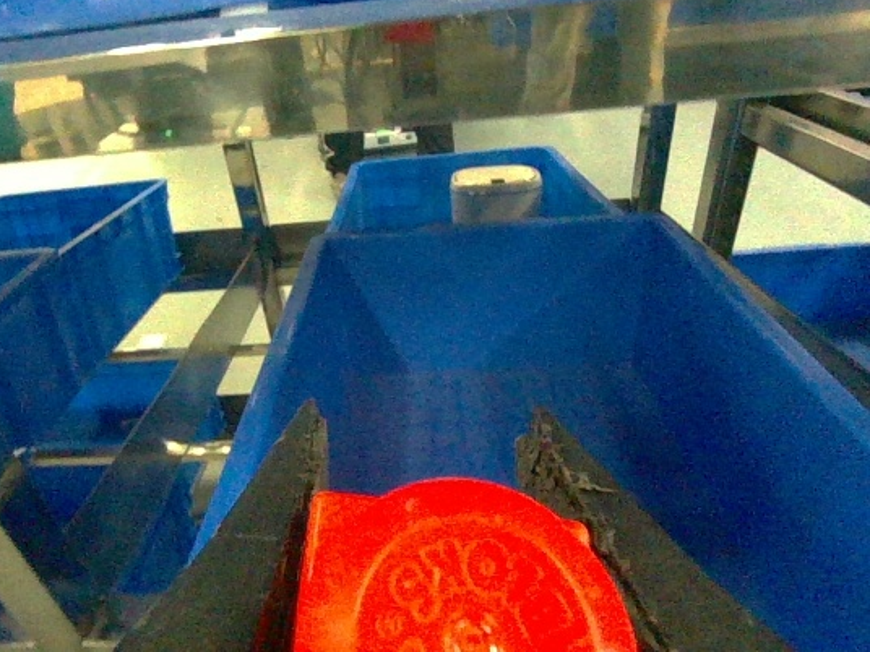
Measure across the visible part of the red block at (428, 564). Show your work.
True size ≈ 3.2 cm
Endpoints: (302, 564), (602, 564)
Size in pixels = 602 - 302 = 300 px
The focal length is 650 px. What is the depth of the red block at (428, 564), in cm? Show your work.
Depth = focal length · true size / size in pixels = 650 · 3.2 / 300 = 6.9 cm
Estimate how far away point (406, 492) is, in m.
0.077
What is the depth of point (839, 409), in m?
0.358
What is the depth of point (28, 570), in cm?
42.4
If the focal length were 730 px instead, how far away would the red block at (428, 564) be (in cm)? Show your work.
Depth = focal length · true size / size in pixels = 730 · 3.2 / 300 = 7.8 cm
